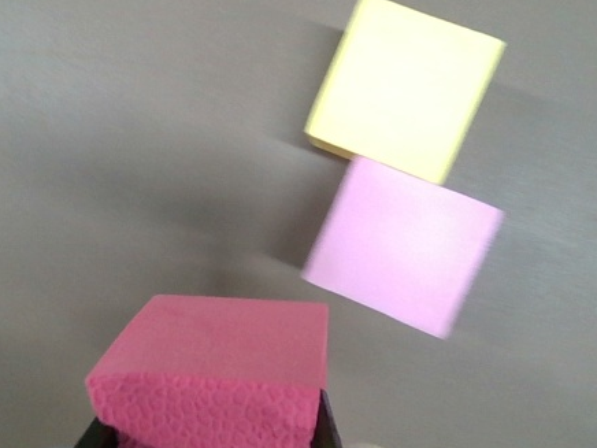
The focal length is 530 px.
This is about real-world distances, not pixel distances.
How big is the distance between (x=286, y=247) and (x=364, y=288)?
0.225 feet

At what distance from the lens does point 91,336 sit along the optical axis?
0.298 metres

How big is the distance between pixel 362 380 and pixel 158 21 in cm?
22.6

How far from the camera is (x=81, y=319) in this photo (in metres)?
0.298

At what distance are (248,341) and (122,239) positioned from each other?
17.1 cm

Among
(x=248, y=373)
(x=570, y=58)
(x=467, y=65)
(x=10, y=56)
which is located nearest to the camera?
(x=248, y=373)

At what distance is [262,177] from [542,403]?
0.186m

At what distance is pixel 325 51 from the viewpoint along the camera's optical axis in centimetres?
28.1

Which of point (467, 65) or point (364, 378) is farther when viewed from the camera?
point (364, 378)

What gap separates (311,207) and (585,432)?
0.180 meters

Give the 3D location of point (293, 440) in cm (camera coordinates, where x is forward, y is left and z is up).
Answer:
(12.7, 0.1, -5.2)

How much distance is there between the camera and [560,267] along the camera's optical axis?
279 mm

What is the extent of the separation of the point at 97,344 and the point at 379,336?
0.524ft

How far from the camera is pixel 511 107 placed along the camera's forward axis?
0.277 meters

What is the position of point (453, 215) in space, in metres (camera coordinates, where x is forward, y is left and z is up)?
(0.226, -0.064, 0.003)

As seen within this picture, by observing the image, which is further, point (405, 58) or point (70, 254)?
point (70, 254)

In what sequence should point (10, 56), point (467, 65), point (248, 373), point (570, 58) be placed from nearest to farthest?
1. point (248, 373)
2. point (467, 65)
3. point (570, 58)
4. point (10, 56)

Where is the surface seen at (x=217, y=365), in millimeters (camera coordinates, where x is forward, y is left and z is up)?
(133, 21, -36)

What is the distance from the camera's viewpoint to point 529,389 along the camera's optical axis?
0.283m

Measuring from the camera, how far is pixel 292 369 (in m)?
0.134

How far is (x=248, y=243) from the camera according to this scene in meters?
0.289

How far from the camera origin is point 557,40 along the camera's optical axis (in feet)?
0.898

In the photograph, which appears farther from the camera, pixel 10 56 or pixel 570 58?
pixel 10 56
